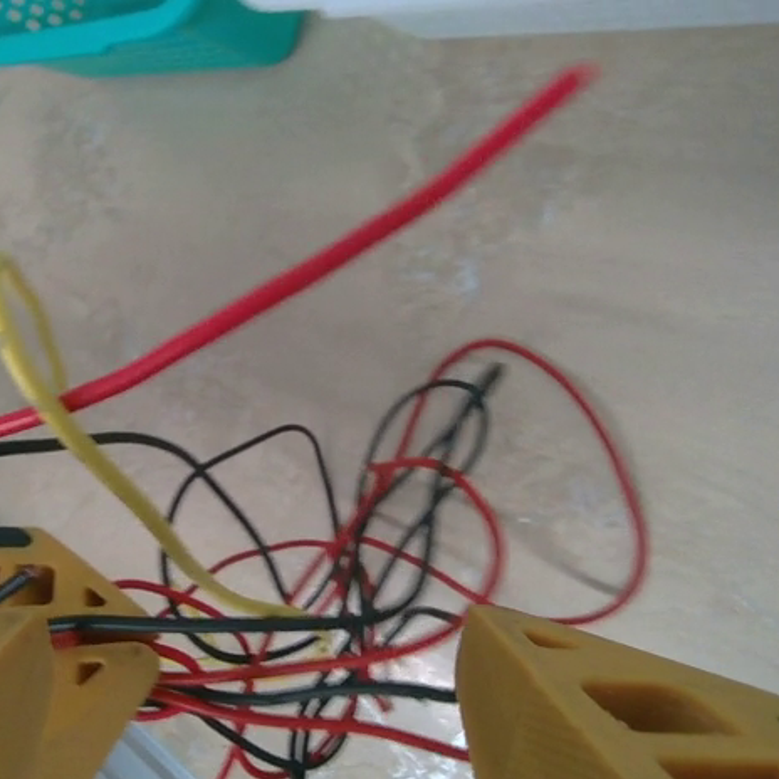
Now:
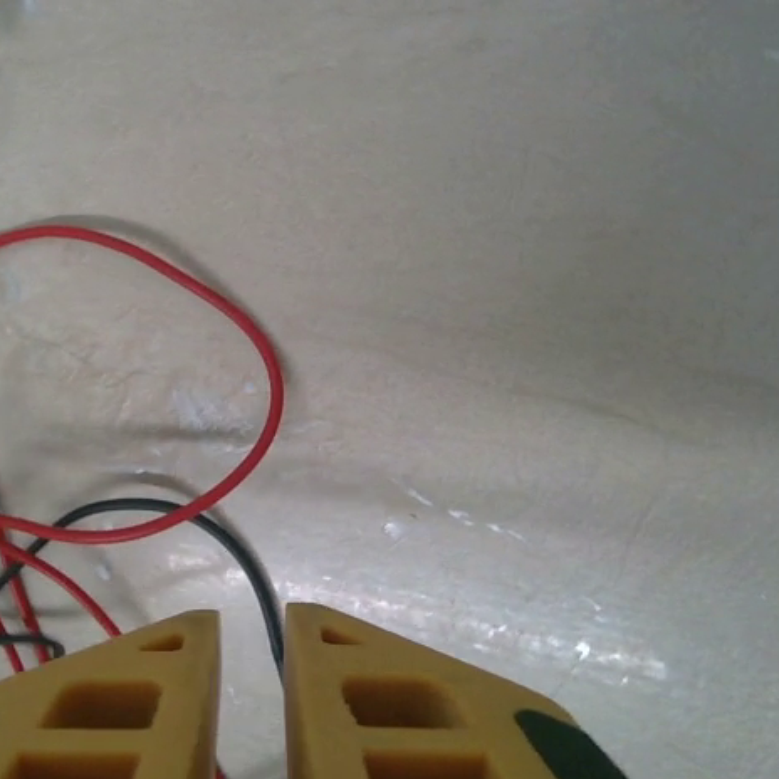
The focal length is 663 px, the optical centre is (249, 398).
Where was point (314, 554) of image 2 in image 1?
[642, 612]
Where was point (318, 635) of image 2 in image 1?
on the gripper
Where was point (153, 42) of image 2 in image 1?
[632, 268]
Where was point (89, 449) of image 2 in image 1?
[487, 494]
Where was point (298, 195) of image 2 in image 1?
[708, 388]
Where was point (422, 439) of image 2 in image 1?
[753, 563]
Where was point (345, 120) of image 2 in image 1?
[759, 354]
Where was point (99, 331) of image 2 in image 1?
[525, 424]
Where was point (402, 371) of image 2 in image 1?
[751, 516]
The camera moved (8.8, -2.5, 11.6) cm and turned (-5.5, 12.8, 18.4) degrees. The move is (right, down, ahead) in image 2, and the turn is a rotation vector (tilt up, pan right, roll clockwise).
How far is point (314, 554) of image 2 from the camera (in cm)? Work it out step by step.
Match in image 1: (642, 612)
Lens distortion: small
With the camera's turn undone = (642, 612) rotated by (5.5, -12.8, -18.4) degrees = (491, 430)
Shift in x = 491 - 314 = 177 px
Pixels from centre = 491 - 249 = 242 px
Depth = (focal length * move right - pixels from centre * move ahead) / shift = (663 * 8.8 - 242 * 11.6) / 177 = (5834.4 - 2807.2) / 177 = 3027.2 / 177 = 17.1 cm
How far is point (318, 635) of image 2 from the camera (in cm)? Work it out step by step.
Match in image 1: it moves with the camera, so can't triangulate
Depth by eye: about 8.2 cm
